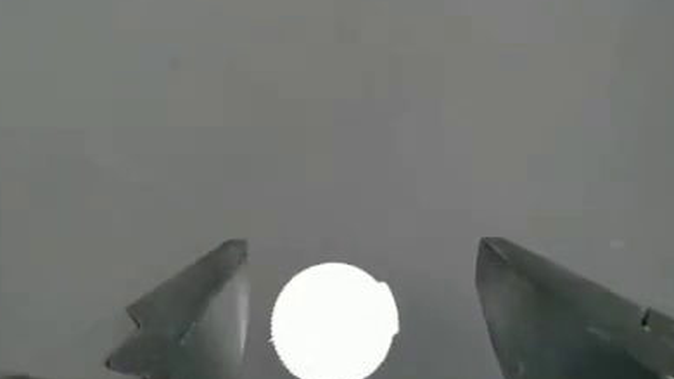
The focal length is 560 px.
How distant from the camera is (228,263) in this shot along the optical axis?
91 mm

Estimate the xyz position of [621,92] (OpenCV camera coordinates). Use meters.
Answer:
(0.098, -0.034, 0.197)

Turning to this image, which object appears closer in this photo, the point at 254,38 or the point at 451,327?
the point at 451,327

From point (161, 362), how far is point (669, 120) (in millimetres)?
193

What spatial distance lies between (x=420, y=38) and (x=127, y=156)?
0.373 feet

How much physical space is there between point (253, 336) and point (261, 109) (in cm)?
7.8

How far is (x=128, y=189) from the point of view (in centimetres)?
19.3

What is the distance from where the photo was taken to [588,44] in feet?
0.66

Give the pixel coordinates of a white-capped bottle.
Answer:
[334, 324]

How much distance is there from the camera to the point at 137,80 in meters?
0.20

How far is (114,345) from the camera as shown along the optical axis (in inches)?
2.52

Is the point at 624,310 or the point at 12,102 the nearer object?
the point at 624,310

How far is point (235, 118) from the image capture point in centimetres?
19.8

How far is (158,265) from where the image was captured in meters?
0.19

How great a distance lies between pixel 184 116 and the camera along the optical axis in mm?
198

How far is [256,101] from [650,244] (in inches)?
5.51

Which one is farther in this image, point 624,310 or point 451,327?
point 451,327

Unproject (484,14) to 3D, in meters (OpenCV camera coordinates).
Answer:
(0.053, -0.064, 0.203)
